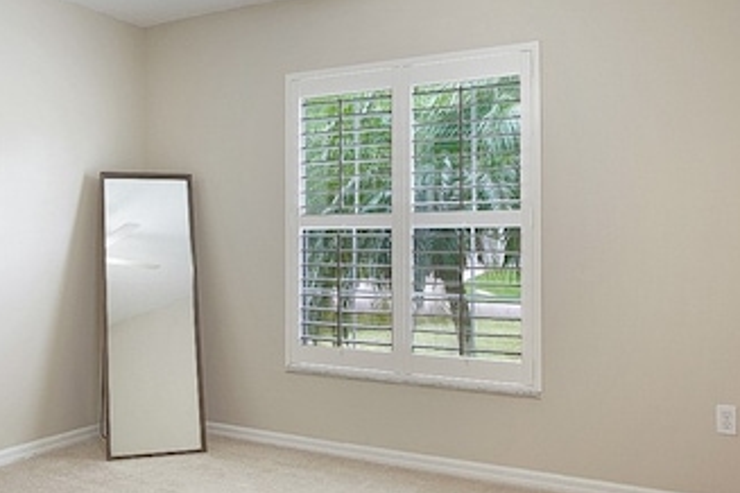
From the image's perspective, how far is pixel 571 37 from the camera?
3.57 m

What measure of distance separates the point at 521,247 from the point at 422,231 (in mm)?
499

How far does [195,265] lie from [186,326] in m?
0.37

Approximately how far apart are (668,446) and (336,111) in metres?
2.21

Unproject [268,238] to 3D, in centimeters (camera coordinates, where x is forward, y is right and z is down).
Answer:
(431, -58, -5)

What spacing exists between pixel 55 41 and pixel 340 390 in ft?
8.02

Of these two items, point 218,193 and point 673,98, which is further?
point 218,193

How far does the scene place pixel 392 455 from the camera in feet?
12.9

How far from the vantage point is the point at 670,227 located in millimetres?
3415

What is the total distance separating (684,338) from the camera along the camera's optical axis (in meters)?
3.39

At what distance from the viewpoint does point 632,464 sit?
3480 mm

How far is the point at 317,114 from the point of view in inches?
164

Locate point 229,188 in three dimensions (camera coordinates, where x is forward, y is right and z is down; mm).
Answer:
(4408, -821, -336)

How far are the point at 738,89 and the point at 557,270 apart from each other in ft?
3.36

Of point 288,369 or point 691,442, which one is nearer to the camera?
point 691,442

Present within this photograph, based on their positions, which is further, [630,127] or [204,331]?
[204,331]

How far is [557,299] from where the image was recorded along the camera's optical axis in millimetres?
3612

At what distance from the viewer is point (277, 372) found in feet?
14.0

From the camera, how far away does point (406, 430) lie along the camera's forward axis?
3.93 meters

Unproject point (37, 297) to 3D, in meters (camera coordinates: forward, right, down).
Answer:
(3.98, -1.79, 0.27)

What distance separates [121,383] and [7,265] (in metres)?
0.87
